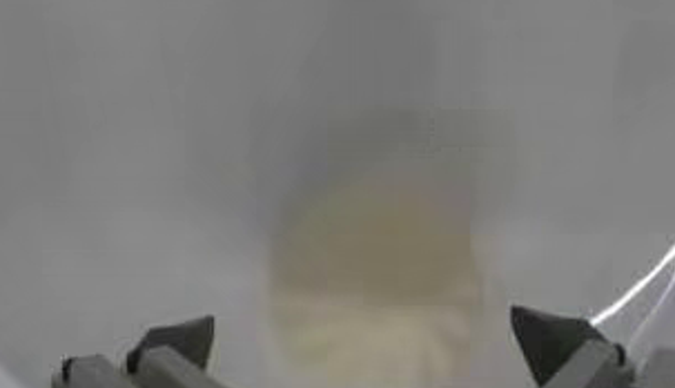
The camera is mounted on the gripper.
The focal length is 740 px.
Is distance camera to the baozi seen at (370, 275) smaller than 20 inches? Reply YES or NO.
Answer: YES
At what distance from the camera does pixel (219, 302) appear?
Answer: 10.5 inches
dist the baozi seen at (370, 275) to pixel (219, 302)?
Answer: 2.2 inches
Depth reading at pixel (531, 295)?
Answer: 11.6 inches
